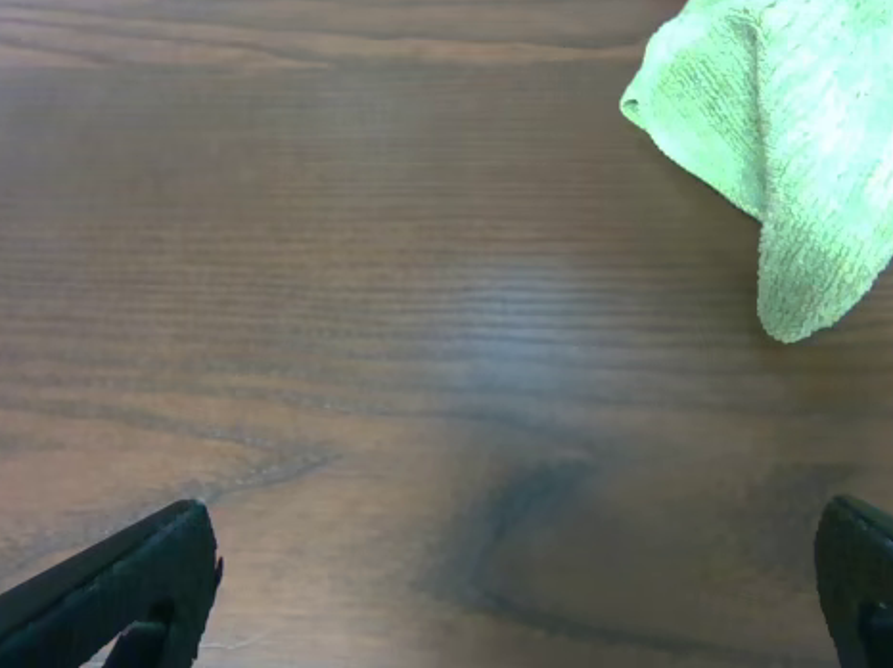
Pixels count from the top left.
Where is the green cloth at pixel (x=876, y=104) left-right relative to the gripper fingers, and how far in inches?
4.3 right
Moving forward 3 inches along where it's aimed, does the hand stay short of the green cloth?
yes
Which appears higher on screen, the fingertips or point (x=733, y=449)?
point (x=733, y=449)
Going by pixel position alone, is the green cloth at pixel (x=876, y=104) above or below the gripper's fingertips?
above
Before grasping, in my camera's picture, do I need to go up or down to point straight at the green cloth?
up
